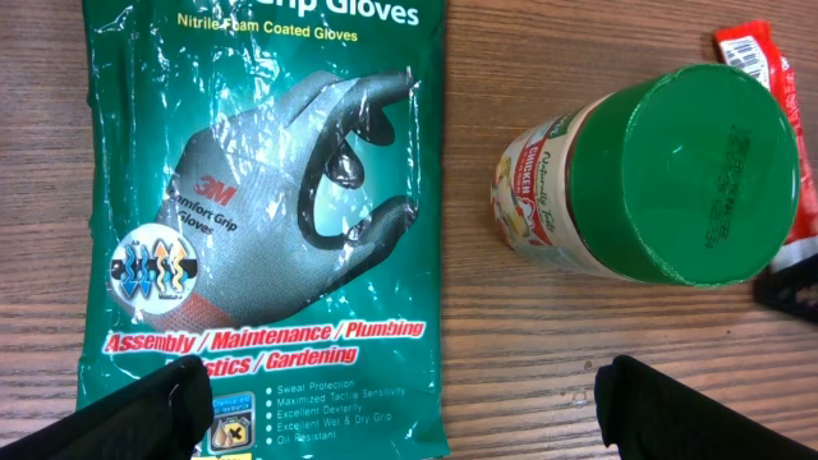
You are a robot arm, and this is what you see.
**In the image, to move the green-lidded jar to the packet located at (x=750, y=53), is the direction down or up?**
up

**Going from the packet located at (x=750, y=53) to the green glove pack located at (x=265, y=100), what are the camera-frame left/right, up/down and forward/back distances?**
left 23.8 cm, down 4.7 cm, back 6.6 cm

**From the camera's view, to reach the green glove pack, which way must the green-lidded jar travel horizontally?**
left

**Tell me whether the packet has to head closer to the camera or farther from the camera to reach the green-lidded jar.**
closer

